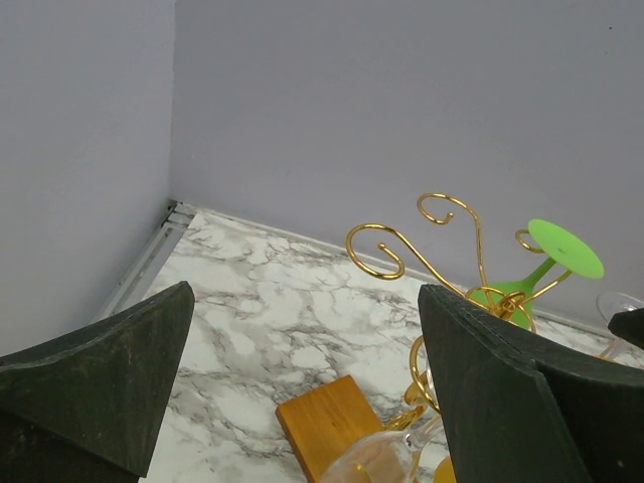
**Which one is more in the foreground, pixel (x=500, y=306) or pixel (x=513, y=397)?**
pixel (x=513, y=397)

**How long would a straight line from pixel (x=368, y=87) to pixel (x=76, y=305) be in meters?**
0.523

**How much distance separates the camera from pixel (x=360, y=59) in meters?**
0.579

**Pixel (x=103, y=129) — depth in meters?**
0.469

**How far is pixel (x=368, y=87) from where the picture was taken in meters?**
0.602

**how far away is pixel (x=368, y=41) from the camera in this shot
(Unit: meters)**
0.562

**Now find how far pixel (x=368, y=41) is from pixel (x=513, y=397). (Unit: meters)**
0.583

